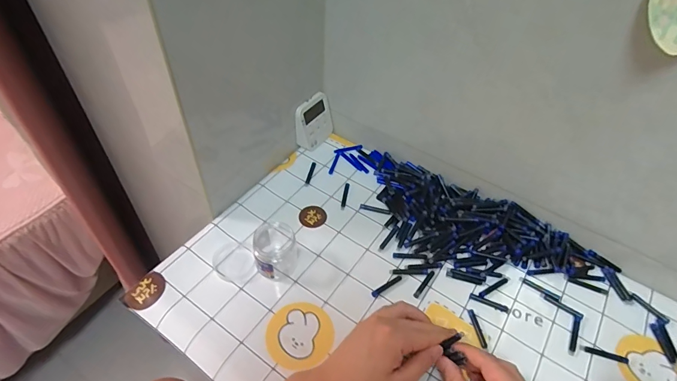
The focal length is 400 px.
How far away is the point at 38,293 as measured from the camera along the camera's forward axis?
897 millimetres

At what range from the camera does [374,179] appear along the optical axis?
2.101ft

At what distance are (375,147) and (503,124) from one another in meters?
0.222

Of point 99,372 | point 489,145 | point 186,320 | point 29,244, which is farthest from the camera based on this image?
point 99,372

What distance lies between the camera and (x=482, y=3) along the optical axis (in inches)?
17.67

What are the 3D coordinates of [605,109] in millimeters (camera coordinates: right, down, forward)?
(295, -89, 438)

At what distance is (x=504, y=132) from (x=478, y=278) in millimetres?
199

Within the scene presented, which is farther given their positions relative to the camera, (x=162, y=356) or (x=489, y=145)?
(x=162, y=356)

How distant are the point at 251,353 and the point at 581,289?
428 millimetres

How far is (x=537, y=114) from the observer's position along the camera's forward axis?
0.488 meters

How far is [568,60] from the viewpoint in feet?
1.397

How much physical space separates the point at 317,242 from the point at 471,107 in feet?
0.927

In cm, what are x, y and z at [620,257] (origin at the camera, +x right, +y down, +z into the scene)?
(38.7, 9.2, 54.3)

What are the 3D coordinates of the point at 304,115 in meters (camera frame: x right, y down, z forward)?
(-0.056, -0.123, 0.646)

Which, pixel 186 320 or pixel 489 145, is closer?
pixel 186 320

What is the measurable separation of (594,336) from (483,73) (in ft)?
1.150

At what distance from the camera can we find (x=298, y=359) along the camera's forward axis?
0.443 metres

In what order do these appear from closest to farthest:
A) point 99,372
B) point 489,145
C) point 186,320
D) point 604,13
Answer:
1. point 604,13
2. point 186,320
3. point 489,145
4. point 99,372

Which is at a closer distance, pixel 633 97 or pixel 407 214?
pixel 633 97

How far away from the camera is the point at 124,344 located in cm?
120.7

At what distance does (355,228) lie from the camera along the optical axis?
22.53 inches

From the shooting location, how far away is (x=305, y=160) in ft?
2.173

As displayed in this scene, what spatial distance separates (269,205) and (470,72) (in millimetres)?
333
